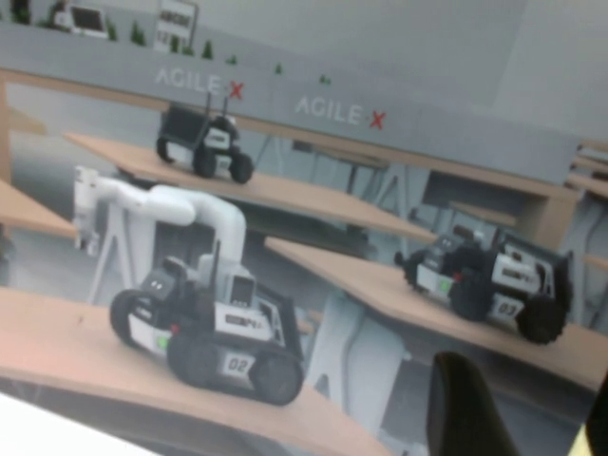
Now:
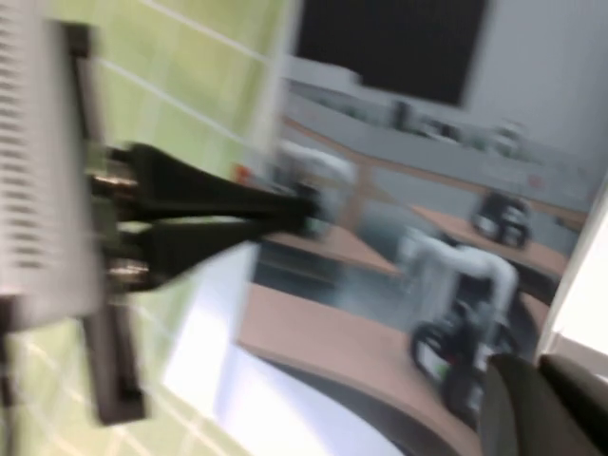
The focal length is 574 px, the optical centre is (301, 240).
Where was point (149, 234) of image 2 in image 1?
out of view
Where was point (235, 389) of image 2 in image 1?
out of view
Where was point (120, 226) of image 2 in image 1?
out of view
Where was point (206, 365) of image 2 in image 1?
out of view
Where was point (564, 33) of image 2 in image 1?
out of view
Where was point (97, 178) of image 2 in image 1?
out of view
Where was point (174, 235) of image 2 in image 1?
out of view
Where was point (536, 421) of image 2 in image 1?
on the gripper
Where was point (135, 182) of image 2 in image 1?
out of view
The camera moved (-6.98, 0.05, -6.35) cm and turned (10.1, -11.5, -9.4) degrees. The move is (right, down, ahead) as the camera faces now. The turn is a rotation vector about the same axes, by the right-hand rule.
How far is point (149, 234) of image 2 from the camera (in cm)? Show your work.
In image 1: out of view, so can't triangulate
Depth by eye ≈ 20.4 cm
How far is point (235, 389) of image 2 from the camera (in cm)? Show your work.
In image 1: out of view, so can't triangulate
Depth by eye ≈ 29.8 cm
